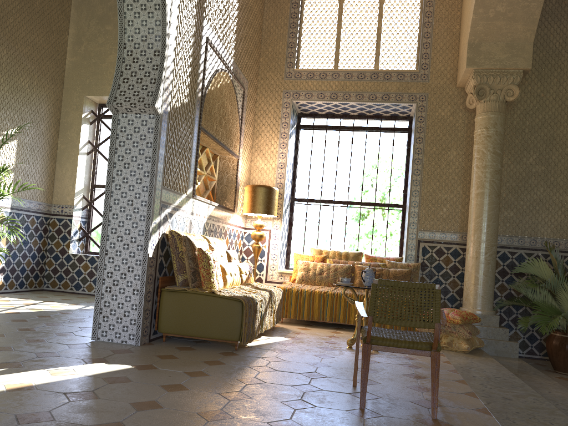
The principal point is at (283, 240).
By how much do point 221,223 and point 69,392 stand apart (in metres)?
5.61

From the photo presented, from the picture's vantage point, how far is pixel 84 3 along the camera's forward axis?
12502 millimetres

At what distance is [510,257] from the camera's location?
1043 cm

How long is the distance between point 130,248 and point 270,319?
2.72 m

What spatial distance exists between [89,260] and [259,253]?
457 centimetres

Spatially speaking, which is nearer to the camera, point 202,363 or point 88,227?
point 202,363

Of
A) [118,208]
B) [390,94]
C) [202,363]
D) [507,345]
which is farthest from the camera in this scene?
[390,94]

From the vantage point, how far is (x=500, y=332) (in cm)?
933

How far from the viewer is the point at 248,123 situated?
435 inches

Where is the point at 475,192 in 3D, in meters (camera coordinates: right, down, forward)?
(3.84, -0.97, 9.83)

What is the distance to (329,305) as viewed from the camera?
9.71 meters

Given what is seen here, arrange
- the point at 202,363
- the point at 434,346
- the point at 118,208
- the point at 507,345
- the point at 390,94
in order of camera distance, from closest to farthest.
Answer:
1. the point at 434,346
2. the point at 202,363
3. the point at 118,208
4. the point at 507,345
5. the point at 390,94

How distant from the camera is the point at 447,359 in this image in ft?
24.2

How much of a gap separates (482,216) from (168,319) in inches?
253

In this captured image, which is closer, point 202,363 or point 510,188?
point 202,363

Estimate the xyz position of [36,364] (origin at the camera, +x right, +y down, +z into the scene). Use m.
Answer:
(-2.59, 1.30, 5.14)

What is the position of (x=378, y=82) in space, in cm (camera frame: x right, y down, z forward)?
(212, -357, 1110)

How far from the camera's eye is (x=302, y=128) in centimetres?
1238

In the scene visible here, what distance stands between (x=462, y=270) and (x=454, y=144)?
9.02 feet

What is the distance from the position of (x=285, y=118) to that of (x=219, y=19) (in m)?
3.19

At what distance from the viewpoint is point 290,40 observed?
37.7 ft

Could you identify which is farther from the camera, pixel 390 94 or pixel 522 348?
pixel 390 94

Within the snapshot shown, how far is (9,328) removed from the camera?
6.99 m
